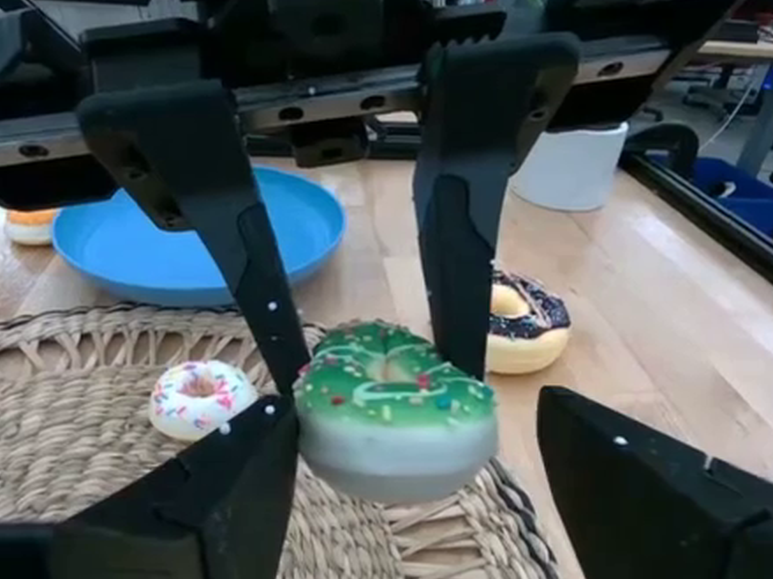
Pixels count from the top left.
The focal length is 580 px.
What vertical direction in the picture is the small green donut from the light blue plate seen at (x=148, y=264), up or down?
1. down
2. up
1
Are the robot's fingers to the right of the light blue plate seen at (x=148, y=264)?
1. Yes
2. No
1
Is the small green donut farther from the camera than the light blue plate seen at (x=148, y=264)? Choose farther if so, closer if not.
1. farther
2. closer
2
